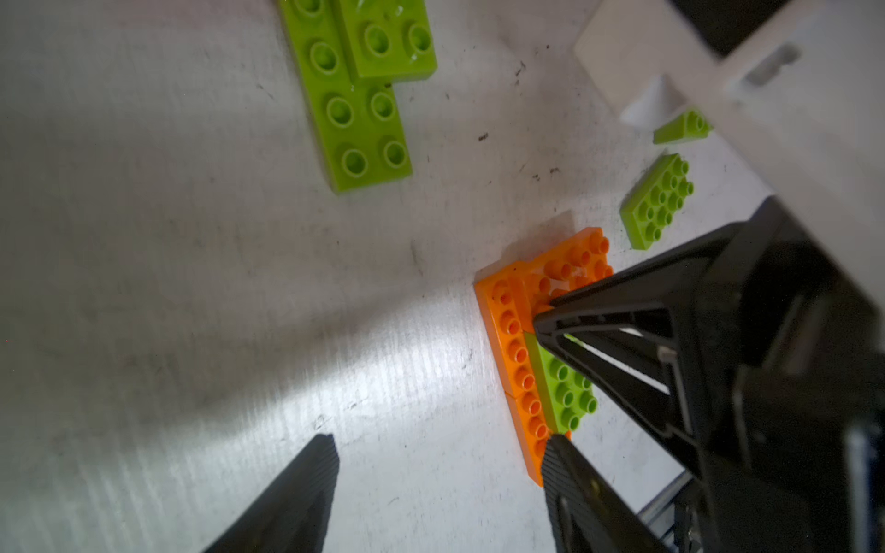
Query: Is the lime-green brick at <567, 392> within 5 in of the gripper's fingertips in a straight line?
Result: Yep.
Query: Left or right: which lateral move takes the gripper away from the long orange strip at <514, 344>?
Result: Left.
